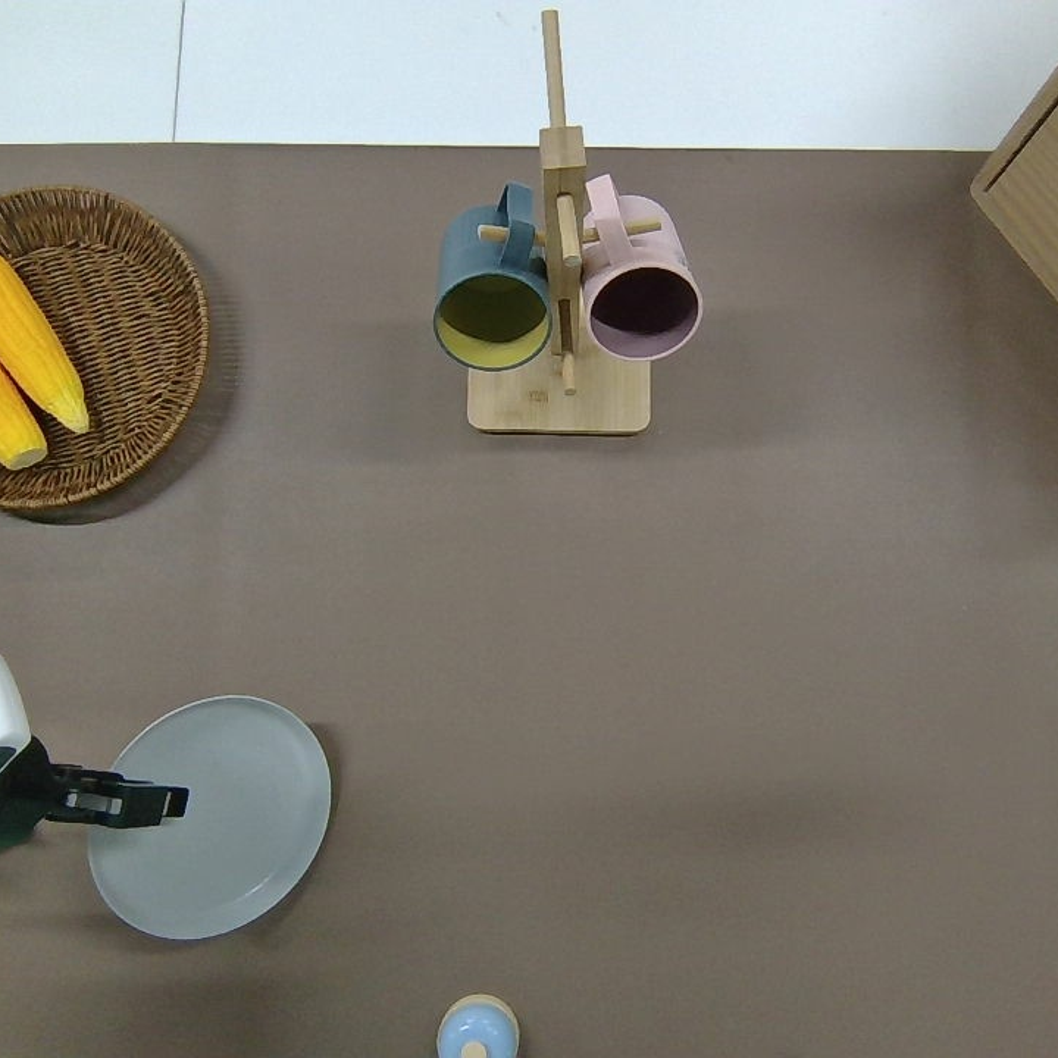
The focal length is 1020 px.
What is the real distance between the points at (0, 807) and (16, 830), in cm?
2.4
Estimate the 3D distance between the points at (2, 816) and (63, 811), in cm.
4.1
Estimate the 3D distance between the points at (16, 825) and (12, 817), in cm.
0.8
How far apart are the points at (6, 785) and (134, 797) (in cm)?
7.7
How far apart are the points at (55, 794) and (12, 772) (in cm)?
3.5
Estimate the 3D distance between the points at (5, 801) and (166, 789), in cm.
10.6
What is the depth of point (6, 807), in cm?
61.5
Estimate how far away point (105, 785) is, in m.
0.754
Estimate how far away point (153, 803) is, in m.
0.694
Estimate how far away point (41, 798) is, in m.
0.635
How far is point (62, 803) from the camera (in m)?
0.648
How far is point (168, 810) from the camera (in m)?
0.724
